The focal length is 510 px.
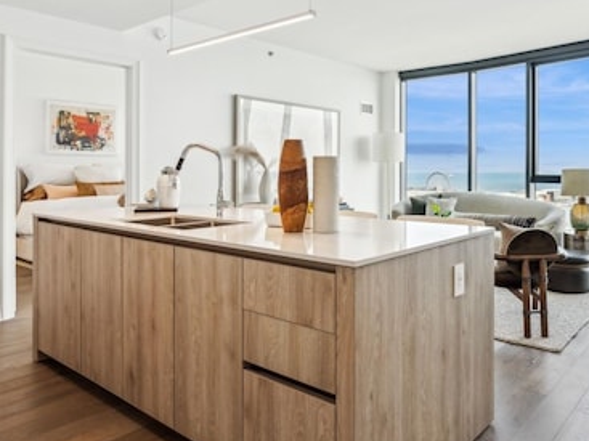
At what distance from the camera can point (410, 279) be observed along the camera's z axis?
1.68 metres

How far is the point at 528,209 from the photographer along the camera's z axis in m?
5.24

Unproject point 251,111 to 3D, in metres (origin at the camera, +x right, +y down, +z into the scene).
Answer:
(-0.43, -1.15, 5.42)

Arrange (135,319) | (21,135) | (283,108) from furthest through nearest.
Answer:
(21,135), (283,108), (135,319)

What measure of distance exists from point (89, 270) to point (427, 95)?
5.35 metres

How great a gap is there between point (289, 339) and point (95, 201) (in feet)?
17.3

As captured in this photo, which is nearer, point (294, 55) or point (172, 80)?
point (172, 80)

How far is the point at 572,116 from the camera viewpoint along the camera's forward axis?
5252mm

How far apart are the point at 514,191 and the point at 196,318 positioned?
16.0 feet

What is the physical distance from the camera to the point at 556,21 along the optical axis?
4.30m

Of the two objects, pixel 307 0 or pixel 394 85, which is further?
pixel 394 85

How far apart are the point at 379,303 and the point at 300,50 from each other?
486cm

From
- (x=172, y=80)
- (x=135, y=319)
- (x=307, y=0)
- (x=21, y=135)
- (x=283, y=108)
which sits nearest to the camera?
(x=135, y=319)

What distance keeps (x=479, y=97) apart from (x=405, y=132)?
1230 mm

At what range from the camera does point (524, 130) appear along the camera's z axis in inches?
223

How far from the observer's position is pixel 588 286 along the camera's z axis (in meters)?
4.21

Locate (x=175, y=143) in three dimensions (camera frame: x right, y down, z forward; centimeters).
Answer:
(-107, -72, 491)

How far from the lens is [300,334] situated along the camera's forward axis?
1.64 metres

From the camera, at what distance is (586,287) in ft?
13.7

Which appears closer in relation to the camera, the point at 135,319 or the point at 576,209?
the point at 135,319

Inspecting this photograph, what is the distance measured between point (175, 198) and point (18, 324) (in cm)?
182

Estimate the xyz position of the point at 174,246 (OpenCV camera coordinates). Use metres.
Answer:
(-0.46, 0.09, 2.15)

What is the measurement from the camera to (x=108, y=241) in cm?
257
